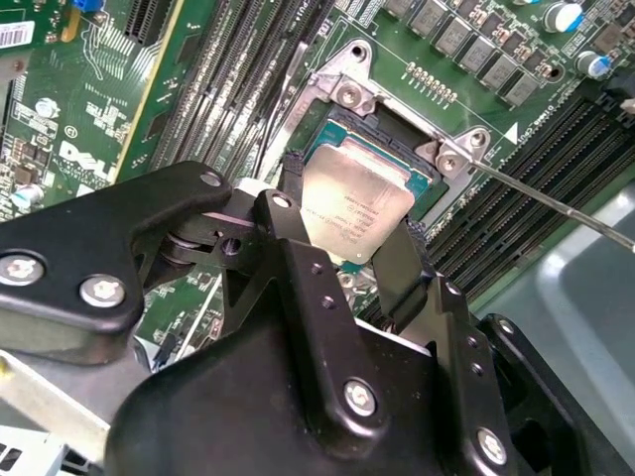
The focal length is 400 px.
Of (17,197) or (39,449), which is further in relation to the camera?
(39,449)

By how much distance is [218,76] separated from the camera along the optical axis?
0.143 metres

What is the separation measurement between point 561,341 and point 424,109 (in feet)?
0.343

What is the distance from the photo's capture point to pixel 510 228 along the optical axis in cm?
16.7

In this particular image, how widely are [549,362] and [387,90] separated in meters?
0.121

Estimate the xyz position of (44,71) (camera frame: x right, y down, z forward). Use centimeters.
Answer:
(-10.3, -6.3, 14.8)

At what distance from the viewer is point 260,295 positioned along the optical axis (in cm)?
9.2

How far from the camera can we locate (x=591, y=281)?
6.11 inches

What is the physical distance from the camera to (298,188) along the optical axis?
0.127 meters

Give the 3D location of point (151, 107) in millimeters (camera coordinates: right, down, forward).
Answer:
(-53, -42, 127)

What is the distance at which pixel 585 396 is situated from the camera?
13.3 cm

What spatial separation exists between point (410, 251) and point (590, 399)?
0.257 feet

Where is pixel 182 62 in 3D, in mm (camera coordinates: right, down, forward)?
(-44, -57, 129)

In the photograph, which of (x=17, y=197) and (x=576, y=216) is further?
(x=17, y=197)

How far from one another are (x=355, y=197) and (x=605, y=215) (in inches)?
4.26

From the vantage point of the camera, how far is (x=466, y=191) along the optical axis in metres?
0.162

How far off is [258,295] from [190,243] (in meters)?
0.024

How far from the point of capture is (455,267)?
7.15 inches

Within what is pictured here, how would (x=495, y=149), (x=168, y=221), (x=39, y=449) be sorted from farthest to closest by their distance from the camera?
(x=39, y=449), (x=495, y=149), (x=168, y=221)

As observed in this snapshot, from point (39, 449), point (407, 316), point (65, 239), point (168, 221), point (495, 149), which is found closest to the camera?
point (65, 239)

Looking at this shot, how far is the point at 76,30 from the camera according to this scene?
13.9 centimetres

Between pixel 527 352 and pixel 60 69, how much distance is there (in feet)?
0.609

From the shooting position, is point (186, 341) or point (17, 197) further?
point (186, 341)
